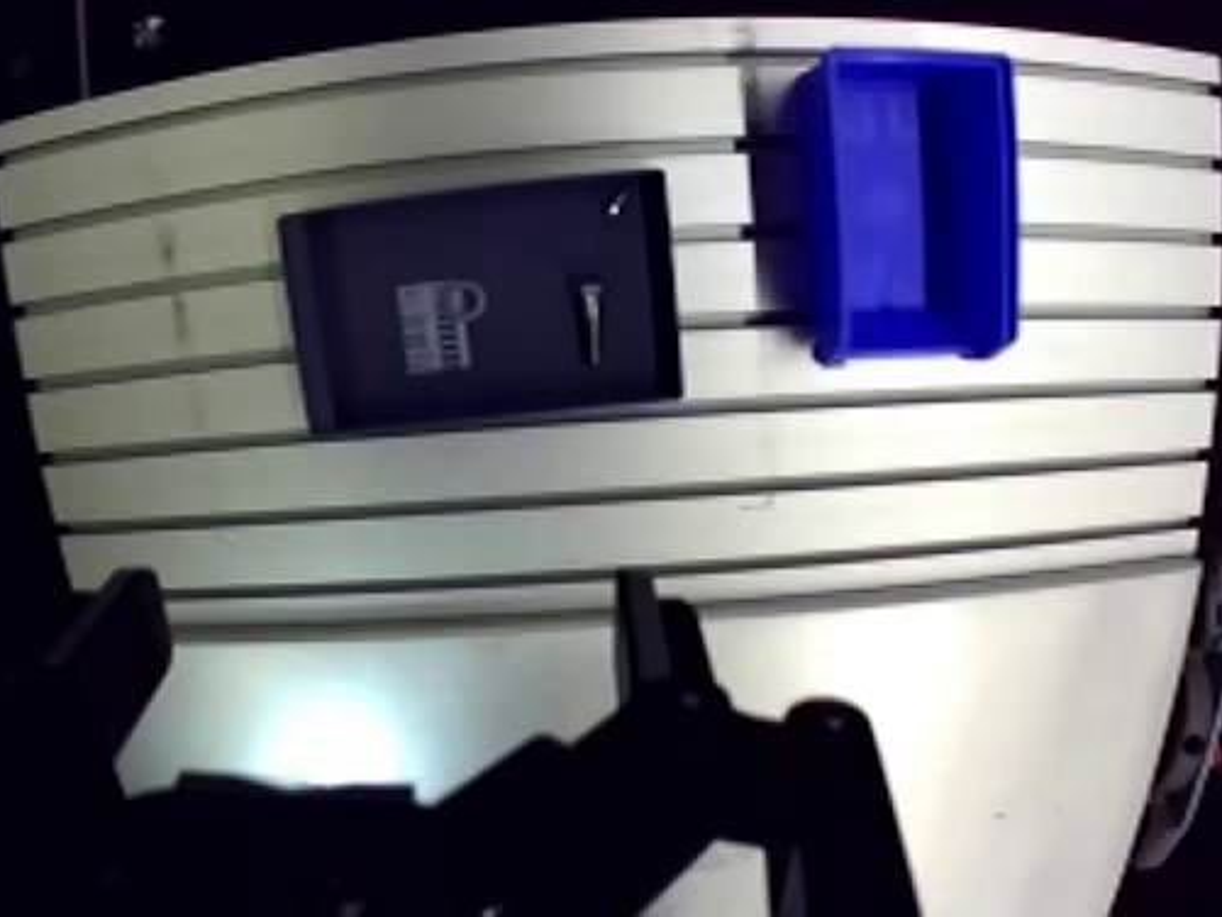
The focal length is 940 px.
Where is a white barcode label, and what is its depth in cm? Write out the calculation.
Location: (445, 303)
Edges: (440, 280), (446, 368)
Span in the image = sqrt((446 - 440)^2 + (368 - 280)^2) = 88 px
Actual span ≈ 5.0 cm
Depth = focal length * actual span / span in the image = 940 * 5.0 / 88 = 53.4 cm
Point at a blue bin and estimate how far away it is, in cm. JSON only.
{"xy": [906, 110], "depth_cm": 47.5}
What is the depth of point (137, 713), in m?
0.153
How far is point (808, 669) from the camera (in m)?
0.571
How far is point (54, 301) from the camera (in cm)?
53.0
